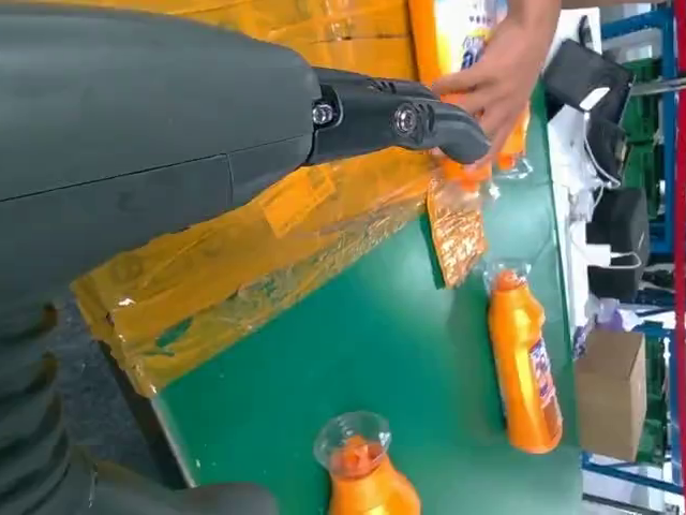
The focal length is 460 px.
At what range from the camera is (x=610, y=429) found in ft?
3.122

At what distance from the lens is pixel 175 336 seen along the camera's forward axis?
0.291 metres

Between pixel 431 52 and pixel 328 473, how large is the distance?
0.411m

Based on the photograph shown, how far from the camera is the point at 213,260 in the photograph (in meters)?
0.310

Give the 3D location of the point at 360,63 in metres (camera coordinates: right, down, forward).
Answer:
(0.016, -0.173, 0.409)

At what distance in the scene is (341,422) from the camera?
1.293ft

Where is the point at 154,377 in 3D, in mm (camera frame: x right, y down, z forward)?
(-112, 72, 282)

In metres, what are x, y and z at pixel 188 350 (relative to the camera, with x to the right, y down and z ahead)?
(-0.098, 0.059, 0.298)

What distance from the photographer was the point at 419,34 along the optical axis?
457mm

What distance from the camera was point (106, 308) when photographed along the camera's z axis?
260 millimetres

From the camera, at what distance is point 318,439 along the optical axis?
0.384m

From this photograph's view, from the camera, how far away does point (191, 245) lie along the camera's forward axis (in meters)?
0.297

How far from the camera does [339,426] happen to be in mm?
390
